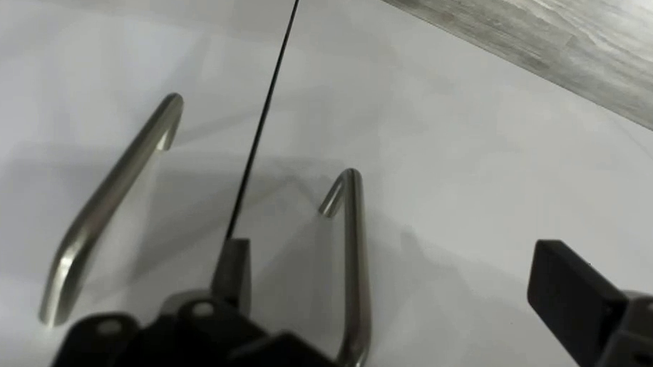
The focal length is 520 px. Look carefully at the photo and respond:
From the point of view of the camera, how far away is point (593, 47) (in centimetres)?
84.0

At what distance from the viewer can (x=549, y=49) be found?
0.845m

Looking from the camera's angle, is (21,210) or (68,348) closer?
(68,348)

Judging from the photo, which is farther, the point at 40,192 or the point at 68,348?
the point at 40,192

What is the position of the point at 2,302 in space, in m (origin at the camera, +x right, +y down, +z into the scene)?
(-0.087, 0.032, 0.134)

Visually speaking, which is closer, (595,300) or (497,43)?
(595,300)

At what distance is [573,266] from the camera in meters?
0.142

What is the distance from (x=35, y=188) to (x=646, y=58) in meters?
0.916

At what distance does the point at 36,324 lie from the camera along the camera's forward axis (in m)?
0.134

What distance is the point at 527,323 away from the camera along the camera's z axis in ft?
0.833

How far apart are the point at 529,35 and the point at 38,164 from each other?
2.637 feet

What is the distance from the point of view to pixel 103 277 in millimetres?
155

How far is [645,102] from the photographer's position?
88.4 cm

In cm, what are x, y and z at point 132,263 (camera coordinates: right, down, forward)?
(-6.3, 2.6, 16.5)

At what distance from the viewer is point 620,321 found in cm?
12.0

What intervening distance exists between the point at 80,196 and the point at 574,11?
822 millimetres

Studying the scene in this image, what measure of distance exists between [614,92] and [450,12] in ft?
0.988

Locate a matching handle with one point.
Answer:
(108, 206)
